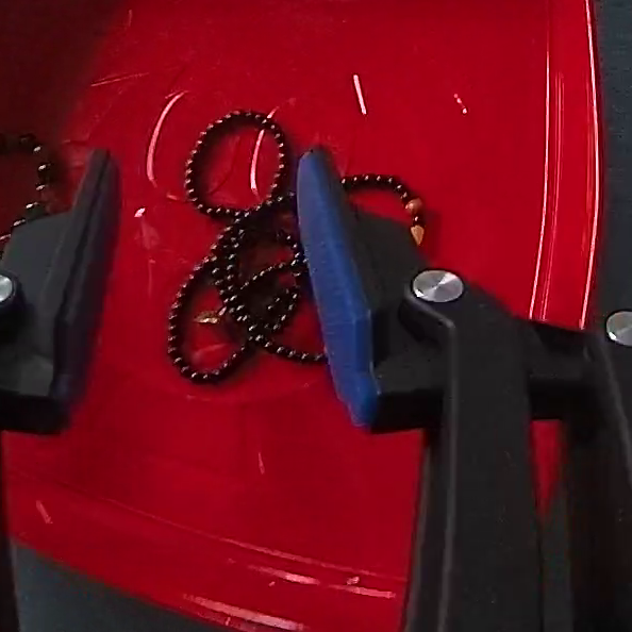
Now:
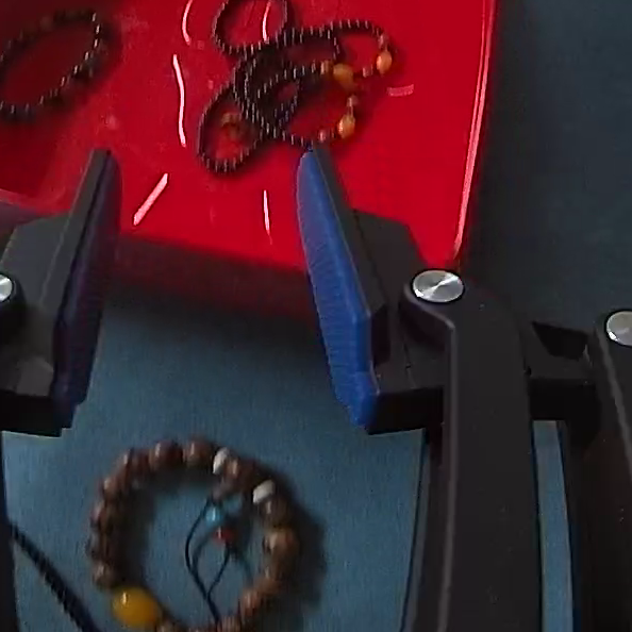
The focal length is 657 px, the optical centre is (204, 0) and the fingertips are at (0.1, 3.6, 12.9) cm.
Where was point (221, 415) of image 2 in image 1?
out of view
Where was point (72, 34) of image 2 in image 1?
[14, 167]
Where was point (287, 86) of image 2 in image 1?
[283, 275]
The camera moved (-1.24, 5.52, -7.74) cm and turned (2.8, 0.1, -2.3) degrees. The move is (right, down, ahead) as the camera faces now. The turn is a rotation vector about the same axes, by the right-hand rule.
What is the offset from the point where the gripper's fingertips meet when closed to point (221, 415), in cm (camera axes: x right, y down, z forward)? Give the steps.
Match in image 1: out of view, so can't triangulate
Depth ≈ 18.3 cm
Right of the camera ≈ 0.6 cm
Down from the camera ≈ 13.5 cm
Offset = (right, down, depth) − fingertips = (0.6, 13.5, 18.3) − (0.1, 3.6, 12.9) = (0.5, 9.9, 5.4) cm
Is that point where the fingertips would close? no
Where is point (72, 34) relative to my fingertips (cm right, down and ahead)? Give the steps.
Match in image 1: (14, 167)
Lens distortion: noticeable, but triangulation still works here
Without the rotation = (14, 167) rotated by (-2.8, -0.1, 2.3) degrees = (3, 194)
Parallax in y = 194 − 34 = 160 px
Pixels from centre = 194 − 0 = 194 px
Depth = (focal length × move down − pixels from centre × move ahead) ÷ parallax = (657 × 5.52 − 194 × (-7.74)) ÷ 160 = (3626.64 − (-1501.56)) ÷ 160 = 5128.2 ÷ 160 = 32.1 cm
Right of the camera = (x − centre x) × depth ÷ focal length = (72 − 204) × 32.1 ÷ 657 = -6.4 cm
Down from the camera = (y − centre y) × depth ÷ focal length = (34 − 0) × 32.1 ÷ 657 = 1.7 cm
Offset = (right, down, depth) − fingertips = (-6.4, 1.7, 32.1) − (0.1, 3.6, 12.9) = (-6.5, -1.9, 19.2) cm
Is that point where the fingertips would close? no
